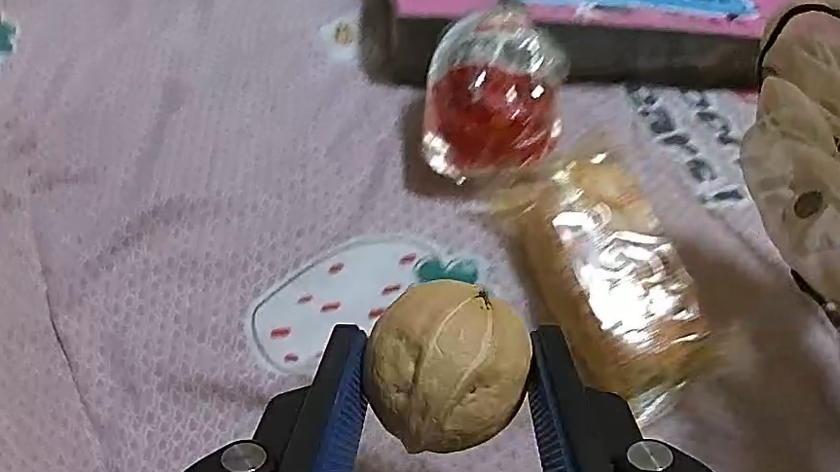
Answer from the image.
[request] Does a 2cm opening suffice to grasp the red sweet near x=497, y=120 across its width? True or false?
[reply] false
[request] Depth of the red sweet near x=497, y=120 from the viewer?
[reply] around 21.2cm
